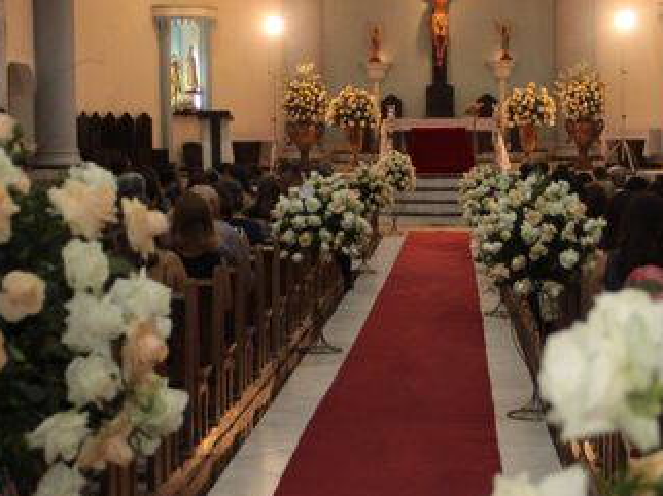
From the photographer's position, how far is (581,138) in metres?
27.0

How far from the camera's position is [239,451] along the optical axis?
784 centimetres

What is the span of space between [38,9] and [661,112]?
35.9ft

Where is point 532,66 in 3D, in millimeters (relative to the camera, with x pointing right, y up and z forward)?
(3647, 3289, 29539)

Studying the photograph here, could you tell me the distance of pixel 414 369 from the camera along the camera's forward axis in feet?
34.6

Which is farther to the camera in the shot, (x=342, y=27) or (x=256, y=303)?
(x=342, y=27)

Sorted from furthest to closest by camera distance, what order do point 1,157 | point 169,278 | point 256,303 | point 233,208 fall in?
point 233,208
point 256,303
point 169,278
point 1,157

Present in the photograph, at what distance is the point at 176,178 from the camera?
14.1 metres

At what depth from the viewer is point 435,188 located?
2613 cm

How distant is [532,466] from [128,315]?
159 inches

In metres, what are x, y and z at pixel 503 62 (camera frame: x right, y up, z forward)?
(3.06, 3.30, 28.99)

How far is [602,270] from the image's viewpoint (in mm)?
7408

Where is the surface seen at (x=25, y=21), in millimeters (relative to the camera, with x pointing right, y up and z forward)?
(-4344, 3215, 23390)

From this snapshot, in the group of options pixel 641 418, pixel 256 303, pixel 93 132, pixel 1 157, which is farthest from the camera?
pixel 93 132

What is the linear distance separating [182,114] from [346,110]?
3149mm

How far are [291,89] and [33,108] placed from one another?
4733 millimetres

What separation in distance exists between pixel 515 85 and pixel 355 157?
547cm

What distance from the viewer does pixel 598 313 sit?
1526mm

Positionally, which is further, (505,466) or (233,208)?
(233,208)

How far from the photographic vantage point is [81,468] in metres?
3.90

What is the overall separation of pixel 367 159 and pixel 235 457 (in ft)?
62.2

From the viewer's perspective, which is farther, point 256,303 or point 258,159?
point 258,159

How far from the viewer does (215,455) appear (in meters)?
7.43
